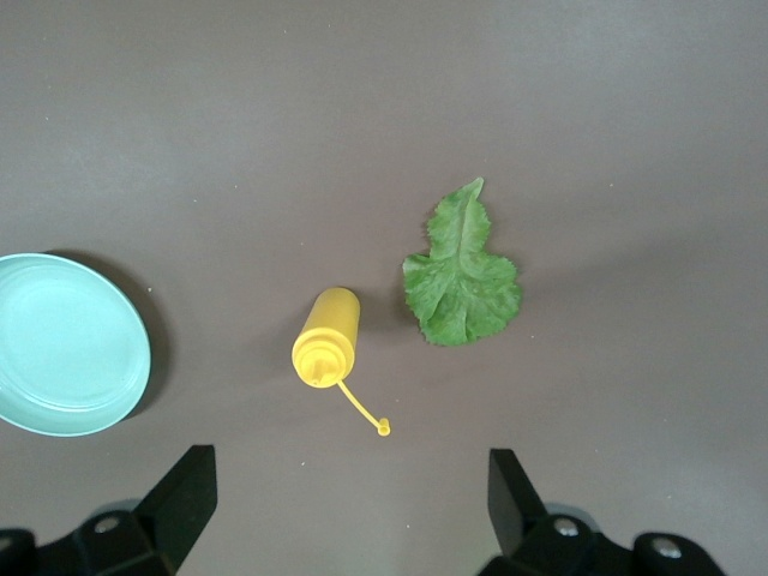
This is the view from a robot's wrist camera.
> If a tool sweeps the leaf rightward in the camera image, does the leaf get closer to the yellow squeeze bottle located at 324,347?
a) no
b) yes
a) no
> Which is horizontally closer to the right edge of the image, the leaf or the yellow squeeze bottle located at 324,347?
a) the leaf
b) the yellow squeeze bottle
a) the leaf
